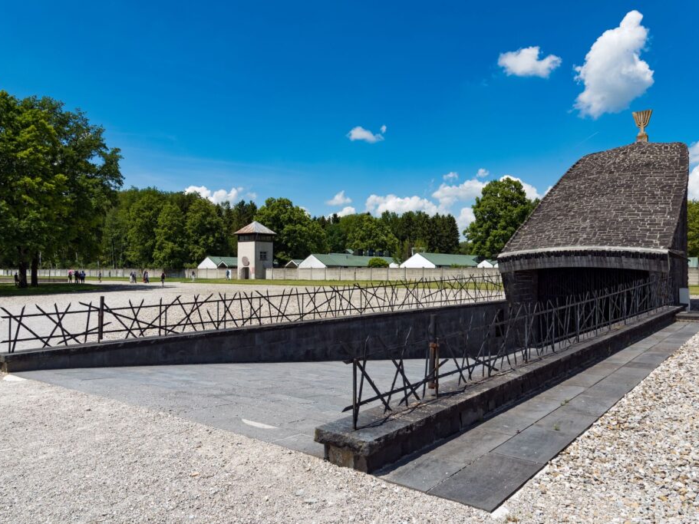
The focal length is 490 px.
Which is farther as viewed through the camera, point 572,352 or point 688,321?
point 688,321

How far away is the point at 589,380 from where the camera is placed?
8.31 metres

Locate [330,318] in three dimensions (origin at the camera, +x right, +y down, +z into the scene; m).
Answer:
(-0.65, 1.92, 16.47)

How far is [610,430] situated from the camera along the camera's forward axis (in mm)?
5824

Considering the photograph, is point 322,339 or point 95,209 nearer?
point 322,339

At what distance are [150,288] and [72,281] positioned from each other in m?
23.2

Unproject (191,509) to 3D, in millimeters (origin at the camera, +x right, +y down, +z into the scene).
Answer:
(-1272, 1993, 3920)

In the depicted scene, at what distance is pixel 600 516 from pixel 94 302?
27571mm

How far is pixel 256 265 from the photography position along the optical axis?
62344mm

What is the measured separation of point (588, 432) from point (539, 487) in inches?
70.8

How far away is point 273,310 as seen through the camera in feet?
80.0

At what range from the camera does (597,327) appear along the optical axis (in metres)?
12.3

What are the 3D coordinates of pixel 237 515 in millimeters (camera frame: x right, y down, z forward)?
(-882, 1992, 3835)

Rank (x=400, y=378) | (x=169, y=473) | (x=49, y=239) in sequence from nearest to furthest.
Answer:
(x=169, y=473) → (x=400, y=378) → (x=49, y=239)

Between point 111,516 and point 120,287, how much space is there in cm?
4264

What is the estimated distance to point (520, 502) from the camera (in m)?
4.05

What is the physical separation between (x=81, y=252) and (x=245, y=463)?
43.5 m

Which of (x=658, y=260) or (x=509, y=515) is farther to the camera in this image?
(x=658, y=260)

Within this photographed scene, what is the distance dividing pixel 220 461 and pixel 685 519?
406 cm

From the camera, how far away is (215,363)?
1239cm

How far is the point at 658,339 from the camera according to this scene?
12.8m

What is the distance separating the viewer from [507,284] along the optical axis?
21.5m

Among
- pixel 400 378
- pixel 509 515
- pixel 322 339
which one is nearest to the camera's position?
pixel 509 515
